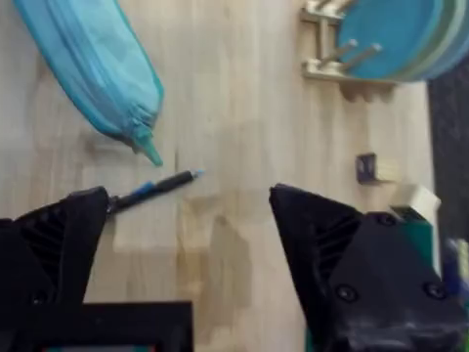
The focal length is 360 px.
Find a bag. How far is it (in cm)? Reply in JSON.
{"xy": [81, 32], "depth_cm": 26.7}
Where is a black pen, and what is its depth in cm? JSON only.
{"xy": [150, 190], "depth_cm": 34.3}
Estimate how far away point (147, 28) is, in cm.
36.8
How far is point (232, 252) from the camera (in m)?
0.361
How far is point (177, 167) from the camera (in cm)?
35.8
